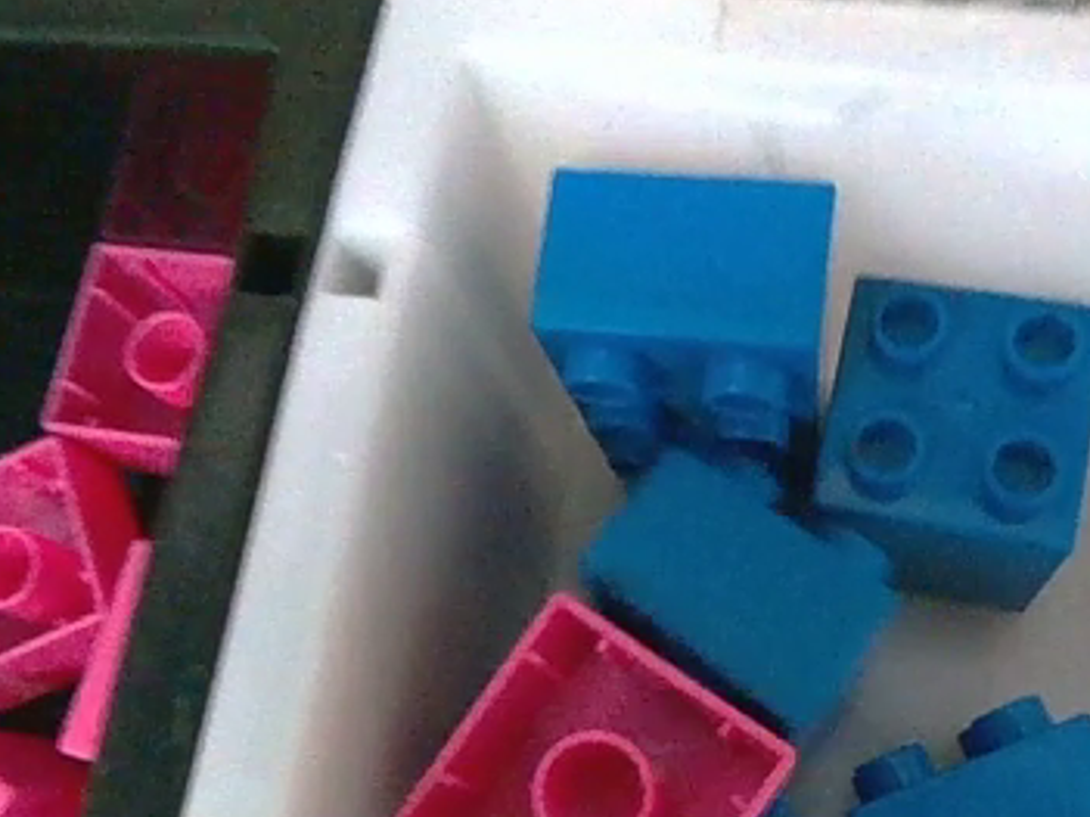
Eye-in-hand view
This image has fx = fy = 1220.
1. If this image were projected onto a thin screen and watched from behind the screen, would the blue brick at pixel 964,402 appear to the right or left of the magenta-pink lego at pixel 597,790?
left
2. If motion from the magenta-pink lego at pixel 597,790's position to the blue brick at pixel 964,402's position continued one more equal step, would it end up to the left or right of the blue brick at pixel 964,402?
right
